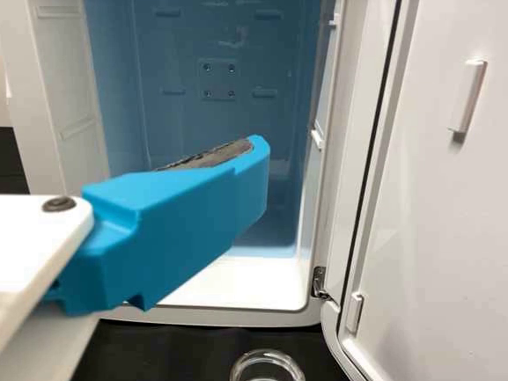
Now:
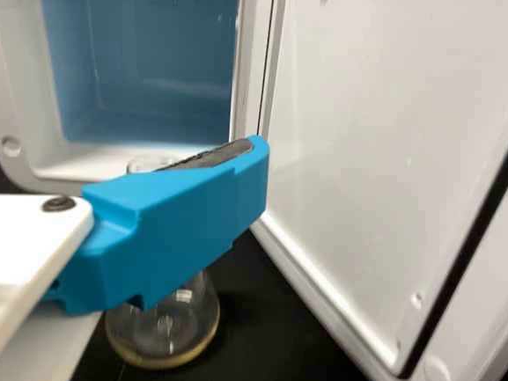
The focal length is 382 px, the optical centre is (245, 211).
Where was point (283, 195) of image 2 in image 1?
[390, 340]
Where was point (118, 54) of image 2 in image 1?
[171, 148]
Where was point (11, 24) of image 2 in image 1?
[74, 151]
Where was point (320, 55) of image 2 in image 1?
[452, 204]
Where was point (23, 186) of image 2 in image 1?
hidden
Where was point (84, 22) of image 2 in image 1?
[138, 121]
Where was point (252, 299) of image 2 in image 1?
out of view
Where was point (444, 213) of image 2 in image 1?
out of view
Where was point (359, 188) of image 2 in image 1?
out of view
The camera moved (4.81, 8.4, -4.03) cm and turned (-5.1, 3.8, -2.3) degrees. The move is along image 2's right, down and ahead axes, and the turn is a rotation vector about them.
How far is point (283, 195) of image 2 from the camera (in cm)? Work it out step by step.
Same point in image 1: (390, 340)
Lens distortion: small
Corrected for the turn = (390, 340) rotated by (5.1, -3.8, 2.3) degrees = (354, 306)
Parallax in y = 306 - 195 = 111 px
Pixels from centre = 306 - 211 = 95 px
Depth = (focal length * move down - pixels from centre * move ahead) / parallax = (382 * 8.4 - 95 * (-4.03)) / 111 = (3208.8 - (-382.85)) / 111 = 3591.65 / 111 = 32.4 cm
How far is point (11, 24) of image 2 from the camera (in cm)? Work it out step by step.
Same point in image 1: (74, 151)
Lens distortion: small
Corrected for the turn = (74, 151) rotated by (5.1, -3.8, 2.3) degrees = (42, 105)
Parallax in y = 105 - 24 = 81 px
Pixels from centre = 105 - 211 = -106 px
Depth = (focal length * move down - pixels from centre * move ahead) / parallax = (382 * 8.4 - (-106) * (-4.03)) / 81 = (3208.8 - 427.18) / 81 = 2781.62 / 81 = 34.3 cm
